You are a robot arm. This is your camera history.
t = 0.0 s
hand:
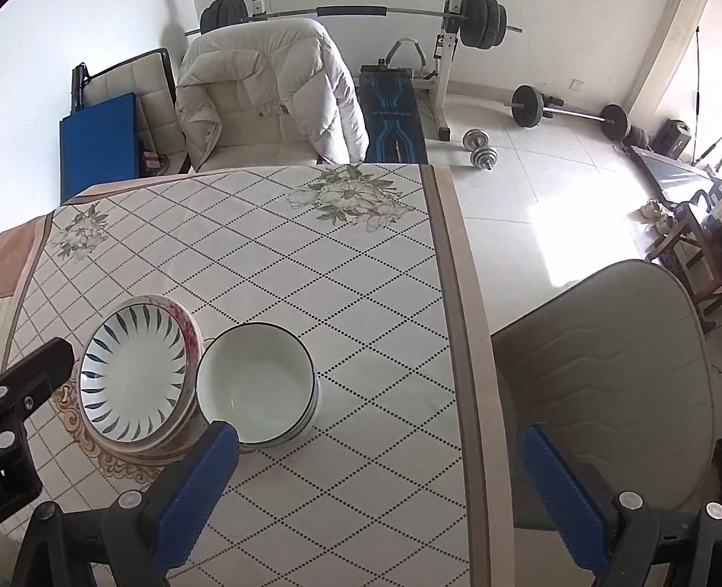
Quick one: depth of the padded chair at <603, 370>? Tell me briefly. The camera is 41.5 cm from the padded chair at <603, 370>.
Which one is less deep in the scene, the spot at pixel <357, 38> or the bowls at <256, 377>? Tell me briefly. The bowls at <256, 377>, it seems.
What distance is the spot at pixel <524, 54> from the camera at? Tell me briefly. The depth is 173.4 cm.
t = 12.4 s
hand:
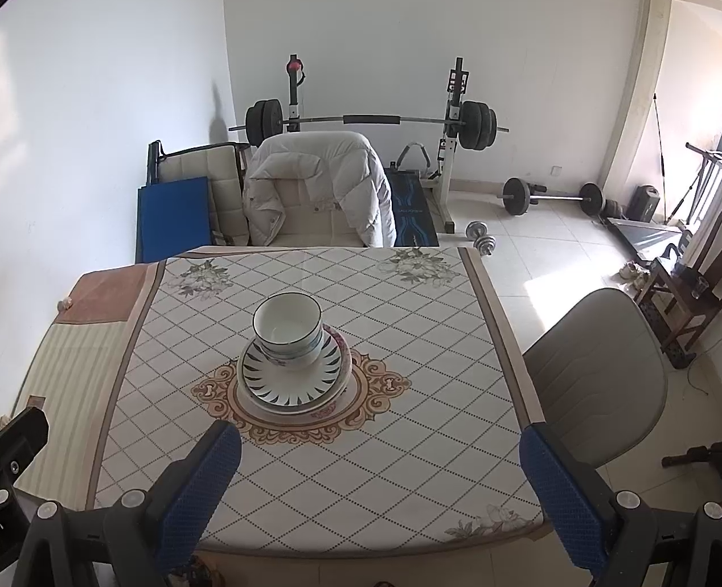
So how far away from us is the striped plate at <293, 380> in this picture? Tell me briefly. Roughly 59.5 cm from the viewpoint.
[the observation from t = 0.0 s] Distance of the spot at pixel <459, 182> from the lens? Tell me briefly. It's about 159.5 cm away.
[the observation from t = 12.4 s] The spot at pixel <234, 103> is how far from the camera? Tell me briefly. The spot at pixel <234, 103> sits about 212.9 cm away.
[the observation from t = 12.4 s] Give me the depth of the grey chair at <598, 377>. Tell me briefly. It's about 62.1 cm away.
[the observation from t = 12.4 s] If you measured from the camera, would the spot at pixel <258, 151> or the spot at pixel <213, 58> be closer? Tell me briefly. The spot at pixel <258, 151>, I think.
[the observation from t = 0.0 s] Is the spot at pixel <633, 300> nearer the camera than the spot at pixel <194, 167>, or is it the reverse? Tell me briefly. Looks like the spot at pixel <633, 300>.
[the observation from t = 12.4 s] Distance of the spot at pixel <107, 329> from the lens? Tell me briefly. It's roughly 70.9 cm from the lens.
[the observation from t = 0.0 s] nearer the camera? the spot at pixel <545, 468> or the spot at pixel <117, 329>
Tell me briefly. The spot at pixel <545, 468>, it seems.
